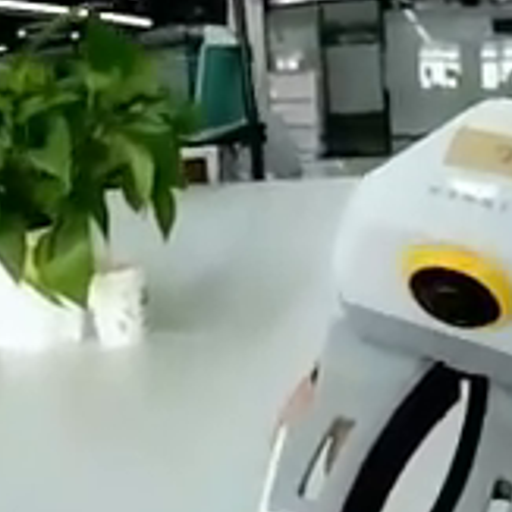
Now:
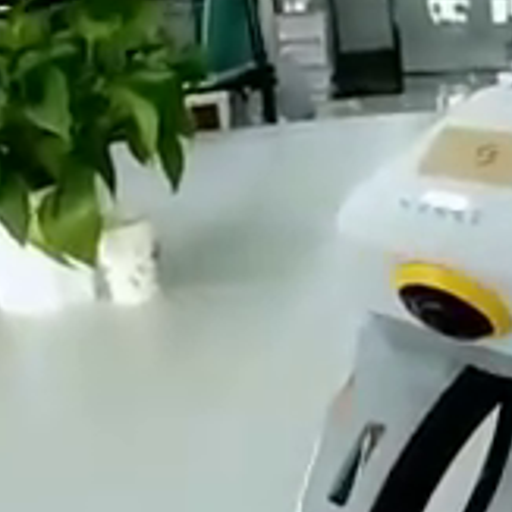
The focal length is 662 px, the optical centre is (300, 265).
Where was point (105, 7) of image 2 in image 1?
[105, 57]
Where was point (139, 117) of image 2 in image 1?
[135, 166]
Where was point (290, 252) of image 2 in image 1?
[272, 304]
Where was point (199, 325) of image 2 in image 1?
[181, 368]
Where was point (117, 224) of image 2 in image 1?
[108, 269]
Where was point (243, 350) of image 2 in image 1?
[223, 392]
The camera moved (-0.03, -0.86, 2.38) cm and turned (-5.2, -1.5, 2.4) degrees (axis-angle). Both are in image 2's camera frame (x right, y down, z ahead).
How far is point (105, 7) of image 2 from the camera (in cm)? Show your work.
Match in image 1: (105, 57)
Lens distortion: too large to triangulate
Estimated depth ≈ 57.9 cm
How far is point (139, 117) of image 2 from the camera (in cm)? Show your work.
Match in image 1: (135, 166)
Lens distortion: too large to triangulate
Estimated depth ≈ 56.4 cm
